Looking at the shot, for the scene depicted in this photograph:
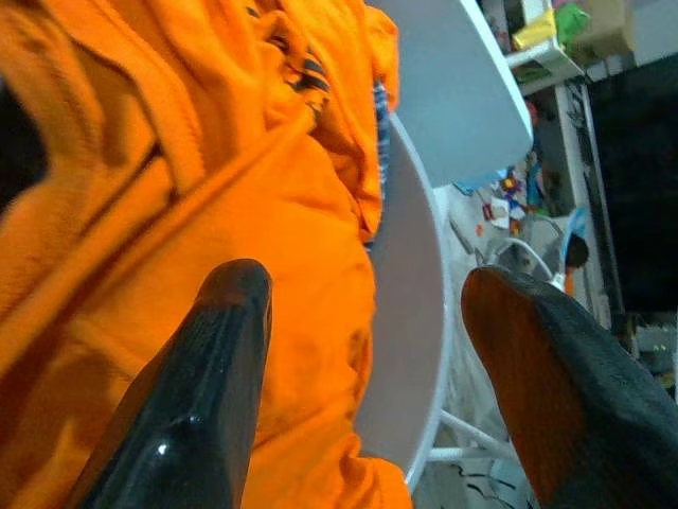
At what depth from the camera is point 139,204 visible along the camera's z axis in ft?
0.500

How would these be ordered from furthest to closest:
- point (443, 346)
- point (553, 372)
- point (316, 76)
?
point (443, 346) > point (316, 76) > point (553, 372)

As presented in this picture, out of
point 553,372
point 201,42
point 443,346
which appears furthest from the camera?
point 443,346

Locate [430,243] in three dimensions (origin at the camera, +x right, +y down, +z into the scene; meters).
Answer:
(0.077, -0.008, 0.371)

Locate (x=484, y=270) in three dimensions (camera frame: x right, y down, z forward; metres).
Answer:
(0.032, 0.004, 0.096)

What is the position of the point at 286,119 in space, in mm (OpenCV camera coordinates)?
(-25, -61, 196)

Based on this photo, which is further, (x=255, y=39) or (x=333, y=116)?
(x=333, y=116)

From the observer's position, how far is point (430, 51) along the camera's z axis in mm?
337

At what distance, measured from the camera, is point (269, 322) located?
0.346 ft

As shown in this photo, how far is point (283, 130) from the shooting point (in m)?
0.191

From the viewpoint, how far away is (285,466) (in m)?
0.195

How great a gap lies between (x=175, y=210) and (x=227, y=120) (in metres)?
0.047

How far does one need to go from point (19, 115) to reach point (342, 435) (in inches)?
8.12

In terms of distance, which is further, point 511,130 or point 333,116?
point 511,130

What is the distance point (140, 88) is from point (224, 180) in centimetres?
4.4

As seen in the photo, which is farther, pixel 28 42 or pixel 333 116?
pixel 333 116

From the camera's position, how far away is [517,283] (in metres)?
0.084

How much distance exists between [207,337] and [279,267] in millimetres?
118

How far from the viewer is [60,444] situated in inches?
4.94

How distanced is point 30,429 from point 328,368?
0.126 metres

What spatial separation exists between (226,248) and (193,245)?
0.014 m

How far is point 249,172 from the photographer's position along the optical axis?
0.569 ft

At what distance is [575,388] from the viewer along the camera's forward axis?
0.201 ft
